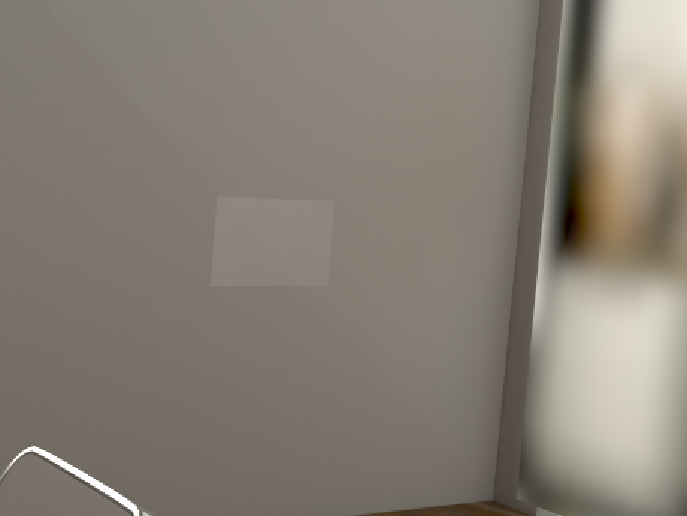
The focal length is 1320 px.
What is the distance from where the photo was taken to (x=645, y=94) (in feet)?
15.2

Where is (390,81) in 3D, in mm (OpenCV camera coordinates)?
(170, -639, 4774)

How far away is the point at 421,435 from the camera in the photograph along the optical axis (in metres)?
5.04

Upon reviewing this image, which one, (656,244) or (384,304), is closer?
(656,244)

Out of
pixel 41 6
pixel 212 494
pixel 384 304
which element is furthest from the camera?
pixel 384 304

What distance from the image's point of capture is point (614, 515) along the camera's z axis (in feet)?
15.4

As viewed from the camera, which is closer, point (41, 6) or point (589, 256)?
point (41, 6)

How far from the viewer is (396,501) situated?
501 cm

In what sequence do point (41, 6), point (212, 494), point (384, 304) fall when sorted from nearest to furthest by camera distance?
point (41, 6) < point (212, 494) < point (384, 304)

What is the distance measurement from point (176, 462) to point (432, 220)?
4.21ft

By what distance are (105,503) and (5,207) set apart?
2538 millimetres

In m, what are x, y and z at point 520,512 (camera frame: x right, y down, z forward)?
(0.68, 0.97, 5.12)

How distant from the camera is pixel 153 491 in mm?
4434

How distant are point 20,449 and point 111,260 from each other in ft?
2.05

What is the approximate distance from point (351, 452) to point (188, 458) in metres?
0.65

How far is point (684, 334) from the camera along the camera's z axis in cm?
445

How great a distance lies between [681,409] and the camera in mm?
4459

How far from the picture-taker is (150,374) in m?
4.38

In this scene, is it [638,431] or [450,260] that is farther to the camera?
[450,260]

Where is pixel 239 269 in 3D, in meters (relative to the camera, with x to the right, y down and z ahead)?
(-0.35, 0.04, 4.52)

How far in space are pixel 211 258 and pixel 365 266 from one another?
2.05 ft

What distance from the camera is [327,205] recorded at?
4684mm

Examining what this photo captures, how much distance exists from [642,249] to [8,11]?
226 cm
